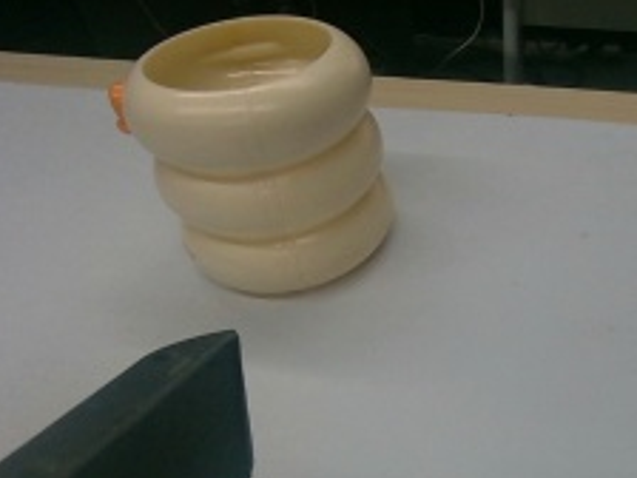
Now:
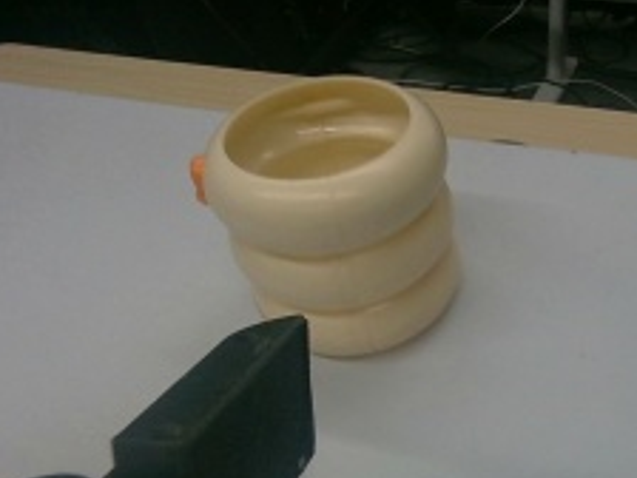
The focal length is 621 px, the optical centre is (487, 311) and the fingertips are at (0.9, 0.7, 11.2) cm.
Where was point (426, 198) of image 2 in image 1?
[349, 120]
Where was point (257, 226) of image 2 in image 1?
[177, 143]
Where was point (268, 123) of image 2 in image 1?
[198, 64]
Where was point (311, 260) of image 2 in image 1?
[234, 180]
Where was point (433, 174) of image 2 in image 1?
[356, 97]
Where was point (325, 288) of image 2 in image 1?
[250, 213]
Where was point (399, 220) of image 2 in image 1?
[323, 139]
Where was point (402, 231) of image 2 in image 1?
[326, 152]
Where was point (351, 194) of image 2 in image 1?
[270, 108]
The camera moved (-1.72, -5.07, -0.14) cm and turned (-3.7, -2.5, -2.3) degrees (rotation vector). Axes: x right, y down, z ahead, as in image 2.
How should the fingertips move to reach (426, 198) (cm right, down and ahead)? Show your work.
In image 1: (349, 120)
Lens distortion: small
Without the rotation = (349, 120) rotated by (3.7, 2.5, 2.3) degrees = (383, 72)
Parallax in y = 72 − 198 = -126 px
Pixels from centre = 72 − 311 = -239 px
Depth = (focal length × move down − pixels from centre × move ahead) / parallax = (621 × (-5.07) − (-239) × (-0.14)) / (-126) = (-3148.47 − 33.46) / (-126) = -3181.93 / (-126) = 25.3 cm
Right of the camera = (x − centre x) × depth / focal length = (426 − 487) × 25.3 / 621 = -2.5 cm
Down from the camera = (y − centre y) × depth / focal length = (198 − 311) × 25.3 / 621 = -4.6 cm
From the fingertips = (right, down, depth) − fingertips = (-2.5, -4.6, 25.3) − (0.9, 0.7, 11.2) = (-3.4, -5.3, 14.1) cm
Between the fingers? no
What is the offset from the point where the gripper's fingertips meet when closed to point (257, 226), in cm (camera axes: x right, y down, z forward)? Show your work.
In image 1: (177, 143)
Lens distortion: small
Without the rotation = (177, 143) rotated by (3.7, 2.5, 2.3) degrees = (212, 91)
Parallax in y = 91 − 226 = -135 px
Pixels from centre = 91 − 311 = -220 px
Depth = (focal length × move down − pixels from centre × move ahead) / parallax = (621 × (-5.07) − (-220) × (-0.14)) / (-135) = (-3148.47 − 30.8) / (-135) = -3179.27 / (-135) = 23.6 cm
Right of the camera = (x − centre x) × depth / focal length = (257 − 487) × 23.6 / 621 = -8.7 cm
Down from the camera = (y − centre y) × depth / focal length = (226 − 311) × 23.6 / 621 = -3.2 cm
From the fingertips = (right, down, depth) − fingertips = (-8.7, -3.2, 23.6) − (0.9, 0.7, 11.2) = (-9.6, -3.9, 12.4) cm
Between the fingers? no
